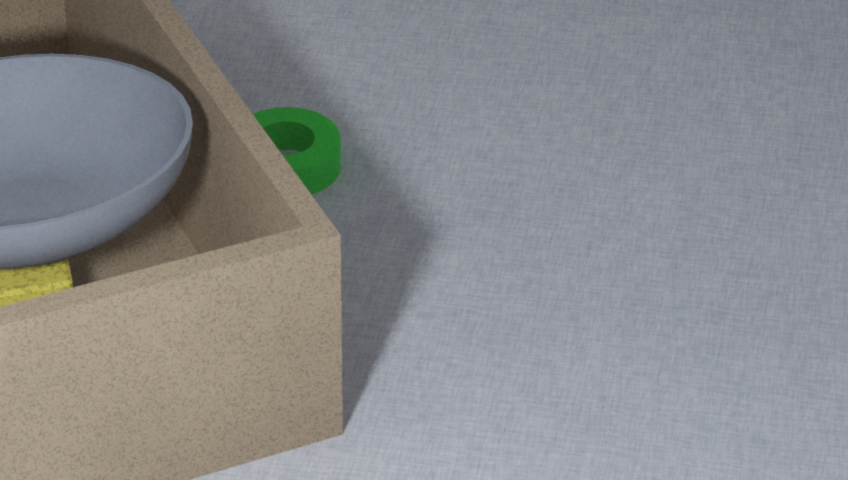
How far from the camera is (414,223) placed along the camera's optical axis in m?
1.414

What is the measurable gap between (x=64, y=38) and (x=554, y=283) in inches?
13.55

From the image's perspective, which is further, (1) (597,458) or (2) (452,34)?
(2) (452,34)

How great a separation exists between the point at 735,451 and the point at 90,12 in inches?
17.64

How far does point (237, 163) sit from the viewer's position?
128.1cm

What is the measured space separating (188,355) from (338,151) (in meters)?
0.260

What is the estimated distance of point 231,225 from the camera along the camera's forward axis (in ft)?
4.320

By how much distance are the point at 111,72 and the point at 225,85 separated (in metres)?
0.064

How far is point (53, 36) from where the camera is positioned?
5.002ft

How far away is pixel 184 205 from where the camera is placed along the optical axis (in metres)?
1.387

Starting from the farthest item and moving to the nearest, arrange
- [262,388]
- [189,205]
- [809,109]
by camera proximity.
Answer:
[809,109] → [189,205] → [262,388]

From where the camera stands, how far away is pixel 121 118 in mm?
1324

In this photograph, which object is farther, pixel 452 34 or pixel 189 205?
pixel 452 34

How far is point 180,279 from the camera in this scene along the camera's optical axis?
117.9 cm

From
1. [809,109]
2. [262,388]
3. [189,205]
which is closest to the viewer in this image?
[262,388]

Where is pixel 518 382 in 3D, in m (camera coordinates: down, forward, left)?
(0.070, 1.310, -0.047)

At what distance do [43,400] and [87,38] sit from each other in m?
0.355

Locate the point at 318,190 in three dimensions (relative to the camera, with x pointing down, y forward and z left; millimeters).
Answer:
(-27, 1435, 57)

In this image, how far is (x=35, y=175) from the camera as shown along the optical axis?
131.6 cm

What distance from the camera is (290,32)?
1563 mm

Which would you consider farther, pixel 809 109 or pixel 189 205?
pixel 809 109

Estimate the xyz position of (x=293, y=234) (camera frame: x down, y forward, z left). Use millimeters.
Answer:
(-2, 1205, 59)

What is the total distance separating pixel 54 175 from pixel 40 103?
0.044 m
